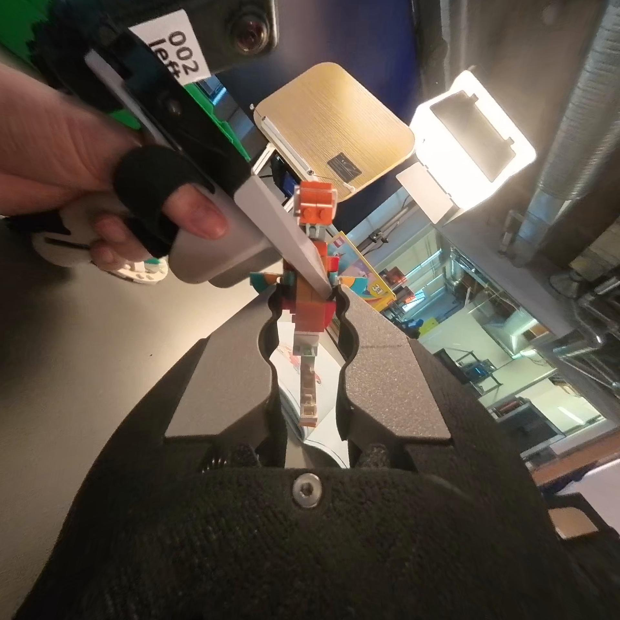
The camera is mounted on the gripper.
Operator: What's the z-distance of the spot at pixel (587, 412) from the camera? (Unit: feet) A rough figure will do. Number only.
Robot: 15
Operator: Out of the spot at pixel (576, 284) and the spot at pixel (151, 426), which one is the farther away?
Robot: spot at pixel (576, 284)
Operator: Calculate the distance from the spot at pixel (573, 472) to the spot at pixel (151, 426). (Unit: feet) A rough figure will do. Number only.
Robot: 18
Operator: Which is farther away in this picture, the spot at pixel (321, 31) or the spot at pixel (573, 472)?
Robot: spot at pixel (573, 472)
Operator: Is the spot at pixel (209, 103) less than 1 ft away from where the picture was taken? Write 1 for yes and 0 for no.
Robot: 0
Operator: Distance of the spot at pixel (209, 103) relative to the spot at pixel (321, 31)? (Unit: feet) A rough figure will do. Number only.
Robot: 4
